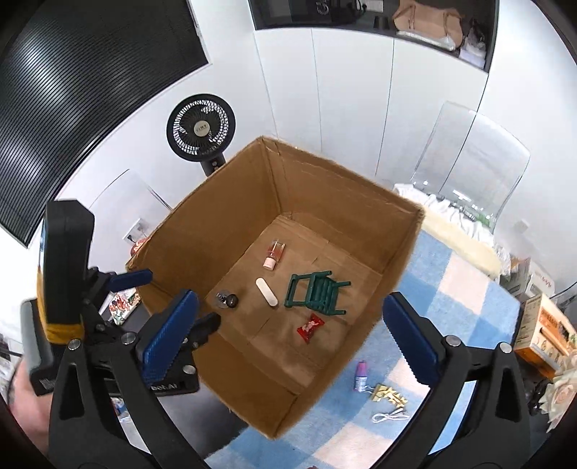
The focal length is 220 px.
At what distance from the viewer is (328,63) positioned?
91.1 cm

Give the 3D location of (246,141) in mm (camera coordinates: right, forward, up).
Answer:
(-315, 1520, 630)

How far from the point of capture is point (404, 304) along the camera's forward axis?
0.094 metres

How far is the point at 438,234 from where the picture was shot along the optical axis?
0.714m

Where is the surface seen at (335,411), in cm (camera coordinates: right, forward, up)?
(8.2, 28.7, -32.4)

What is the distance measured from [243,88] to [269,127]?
443 mm

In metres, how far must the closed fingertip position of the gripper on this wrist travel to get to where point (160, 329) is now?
0.078

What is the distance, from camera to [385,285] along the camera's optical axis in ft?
0.846

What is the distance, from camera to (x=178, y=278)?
13.05 inches

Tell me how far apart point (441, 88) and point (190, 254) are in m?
1.073

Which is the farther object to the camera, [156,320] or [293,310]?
[293,310]

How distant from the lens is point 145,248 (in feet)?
0.832

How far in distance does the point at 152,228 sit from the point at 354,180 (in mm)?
1206

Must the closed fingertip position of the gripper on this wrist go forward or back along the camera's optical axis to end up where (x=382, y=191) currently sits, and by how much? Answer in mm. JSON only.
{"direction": "forward", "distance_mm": 132}

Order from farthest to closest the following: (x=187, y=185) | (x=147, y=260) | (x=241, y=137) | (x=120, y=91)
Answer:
(x=241, y=137), (x=187, y=185), (x=120, y=91), (x=147, y=260)

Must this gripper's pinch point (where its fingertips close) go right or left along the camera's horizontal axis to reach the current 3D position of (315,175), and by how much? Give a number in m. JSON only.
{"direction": "right", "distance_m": 0.039}

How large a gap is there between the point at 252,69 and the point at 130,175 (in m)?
1.048

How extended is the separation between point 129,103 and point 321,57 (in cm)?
99.3

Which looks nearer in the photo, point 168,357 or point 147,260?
point 168,357

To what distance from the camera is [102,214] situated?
0.675 m

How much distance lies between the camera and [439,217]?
746 millimetres

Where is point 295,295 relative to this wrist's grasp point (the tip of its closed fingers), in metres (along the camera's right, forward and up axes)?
(0.010, 0.270, -0.088)

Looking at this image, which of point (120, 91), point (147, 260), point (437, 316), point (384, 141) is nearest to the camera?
point (147, 260)

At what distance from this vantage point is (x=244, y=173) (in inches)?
13.79

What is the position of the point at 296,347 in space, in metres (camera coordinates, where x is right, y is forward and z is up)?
(0.013, 0.347, -0.207)

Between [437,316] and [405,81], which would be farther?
[405,81]

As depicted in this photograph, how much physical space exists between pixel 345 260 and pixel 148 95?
1.141 metres
